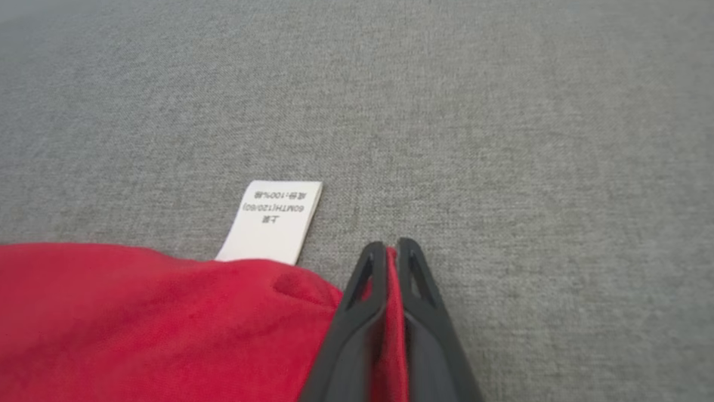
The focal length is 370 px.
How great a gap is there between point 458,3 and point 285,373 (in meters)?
0.159

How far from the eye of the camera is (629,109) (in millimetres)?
110

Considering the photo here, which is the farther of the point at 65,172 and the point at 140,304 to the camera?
the point at 65,172

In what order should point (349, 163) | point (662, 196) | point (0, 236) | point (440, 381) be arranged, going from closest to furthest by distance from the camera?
point (440, 381), point (662, 196), point (349, 163), point (0, 236)

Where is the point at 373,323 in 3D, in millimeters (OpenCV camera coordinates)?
(3, 24, 72)

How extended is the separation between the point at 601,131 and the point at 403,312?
3.34 inches

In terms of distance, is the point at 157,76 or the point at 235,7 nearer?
the point at 157,76

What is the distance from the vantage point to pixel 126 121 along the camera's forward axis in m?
0.165

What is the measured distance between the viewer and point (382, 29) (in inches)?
6.40

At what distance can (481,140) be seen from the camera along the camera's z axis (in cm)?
11.6

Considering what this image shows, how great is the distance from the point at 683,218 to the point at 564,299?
3.9cm

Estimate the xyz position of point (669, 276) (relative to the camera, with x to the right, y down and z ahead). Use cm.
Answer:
(7.5, 1.8, 8.2)

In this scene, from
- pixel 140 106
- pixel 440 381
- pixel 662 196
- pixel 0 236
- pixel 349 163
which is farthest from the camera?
pixel 140 106

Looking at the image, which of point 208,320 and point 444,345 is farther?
point 208,320

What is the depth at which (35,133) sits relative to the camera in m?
0.179

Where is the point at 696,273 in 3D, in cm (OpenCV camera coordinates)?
(8.1, 1.7, 8.1)

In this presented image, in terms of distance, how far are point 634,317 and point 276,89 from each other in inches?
5.53

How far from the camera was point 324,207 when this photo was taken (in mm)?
115

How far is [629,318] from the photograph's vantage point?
79 millimetres

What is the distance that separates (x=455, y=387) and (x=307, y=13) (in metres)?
0.180

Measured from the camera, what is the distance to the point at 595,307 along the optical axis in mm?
82

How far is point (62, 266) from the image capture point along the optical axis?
0.403ft

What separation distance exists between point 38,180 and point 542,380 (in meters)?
0.194
